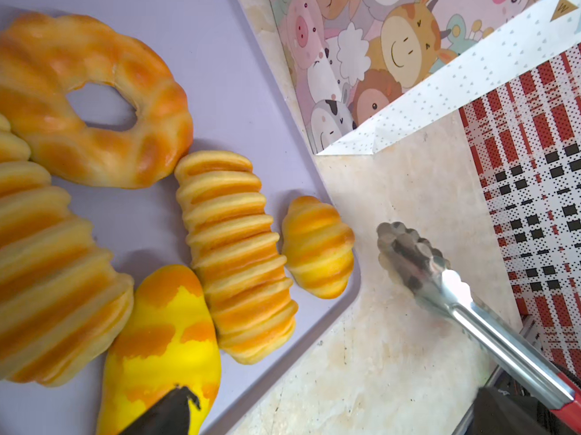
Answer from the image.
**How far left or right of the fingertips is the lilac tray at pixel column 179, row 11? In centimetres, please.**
12.9 cm left

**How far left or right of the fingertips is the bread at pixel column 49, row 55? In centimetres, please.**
15.7 cm left

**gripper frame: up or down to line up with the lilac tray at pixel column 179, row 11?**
up

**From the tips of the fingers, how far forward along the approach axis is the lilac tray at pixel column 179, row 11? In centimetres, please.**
approximately 25.4 cm

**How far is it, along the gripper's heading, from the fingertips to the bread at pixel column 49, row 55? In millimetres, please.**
approximately 134 mm

